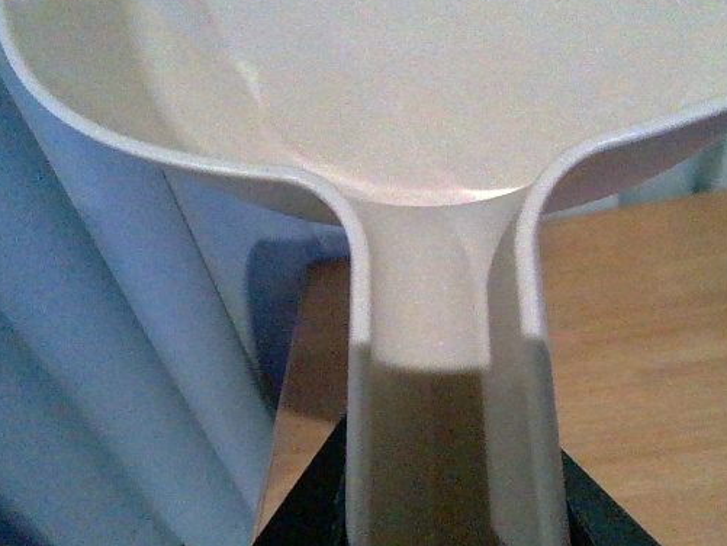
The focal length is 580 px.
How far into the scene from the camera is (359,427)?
76 mm

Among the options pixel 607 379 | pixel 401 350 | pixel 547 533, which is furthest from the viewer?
pixel 607 379

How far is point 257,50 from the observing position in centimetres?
19.4

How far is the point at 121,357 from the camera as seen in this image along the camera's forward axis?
1.925 feet

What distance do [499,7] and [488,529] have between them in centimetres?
15.3

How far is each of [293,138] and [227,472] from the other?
0.61 meters

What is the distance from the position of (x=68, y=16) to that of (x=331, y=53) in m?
0.07

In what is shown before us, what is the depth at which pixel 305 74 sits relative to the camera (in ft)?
0.62

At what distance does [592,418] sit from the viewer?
380 millimetres

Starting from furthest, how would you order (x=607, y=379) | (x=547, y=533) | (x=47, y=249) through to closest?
(x=47, y=249) → (x=607, y=379) → (x=547, y=533)

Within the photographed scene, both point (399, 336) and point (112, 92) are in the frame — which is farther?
point (112, 92)

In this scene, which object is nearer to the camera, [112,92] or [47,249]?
[112,92]

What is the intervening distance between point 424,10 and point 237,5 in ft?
0.20

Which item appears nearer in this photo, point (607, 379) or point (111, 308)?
point (607, 379)

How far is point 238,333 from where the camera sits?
646 mm

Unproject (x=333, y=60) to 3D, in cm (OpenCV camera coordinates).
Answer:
(-0.9, -6.7, 18.7)

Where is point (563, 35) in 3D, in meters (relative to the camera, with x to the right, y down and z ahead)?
(0.059, -0.070, 0.172)

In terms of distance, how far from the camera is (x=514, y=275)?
0.09 meters

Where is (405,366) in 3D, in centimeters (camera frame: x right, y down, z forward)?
(0.7, 1.5, 9.2)

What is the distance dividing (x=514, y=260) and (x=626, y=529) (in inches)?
1.57

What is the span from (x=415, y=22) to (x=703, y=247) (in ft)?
1.39

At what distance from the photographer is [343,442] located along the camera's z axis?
93 mm

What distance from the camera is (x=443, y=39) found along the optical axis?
0.591 ft
